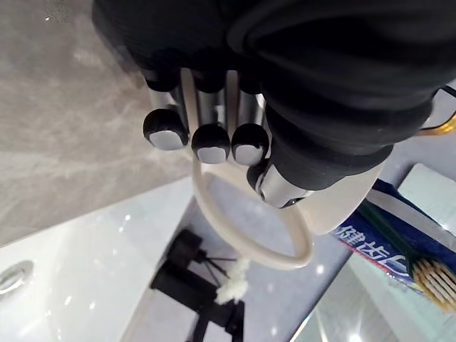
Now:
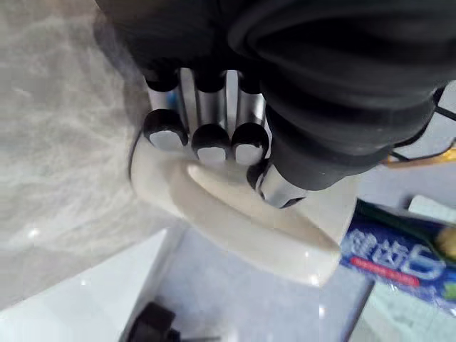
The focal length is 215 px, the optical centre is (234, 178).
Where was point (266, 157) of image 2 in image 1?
on the gripper
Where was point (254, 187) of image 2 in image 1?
on the gripper
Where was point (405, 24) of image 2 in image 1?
on the gripper
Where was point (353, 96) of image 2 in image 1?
on the gripper
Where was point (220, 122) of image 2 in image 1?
on the gripper
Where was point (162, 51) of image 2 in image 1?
on the gripper
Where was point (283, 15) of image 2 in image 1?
on the gripper
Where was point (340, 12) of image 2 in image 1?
on the gripper
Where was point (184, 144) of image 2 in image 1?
on the gripper
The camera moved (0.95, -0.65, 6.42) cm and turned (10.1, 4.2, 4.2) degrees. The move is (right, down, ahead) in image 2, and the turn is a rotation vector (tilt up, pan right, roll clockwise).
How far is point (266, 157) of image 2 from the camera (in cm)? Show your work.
Same point in image 1: it moves with the camera, so can't triangulate
Depth ~ 11.2 cm
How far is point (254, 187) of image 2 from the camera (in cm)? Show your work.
Same point in image 1: it moves with the camera, so can't triangulate
Depth ~ 12.5 cm
